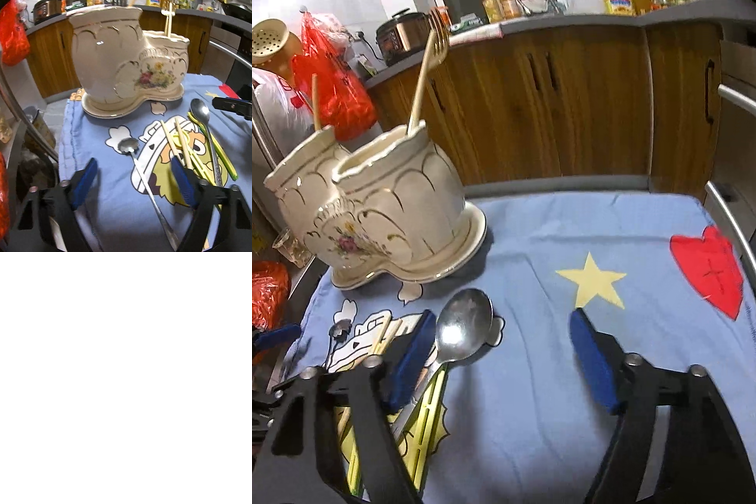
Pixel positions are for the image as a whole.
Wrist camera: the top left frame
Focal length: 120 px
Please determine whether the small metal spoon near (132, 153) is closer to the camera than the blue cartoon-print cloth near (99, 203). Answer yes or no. no
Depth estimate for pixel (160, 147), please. 15.0 cm
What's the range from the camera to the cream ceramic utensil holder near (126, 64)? 11.1 cm
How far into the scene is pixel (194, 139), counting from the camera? 15.5 cm
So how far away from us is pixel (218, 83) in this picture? 26.8 cm
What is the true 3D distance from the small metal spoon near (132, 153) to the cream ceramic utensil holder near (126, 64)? 10.3 cm
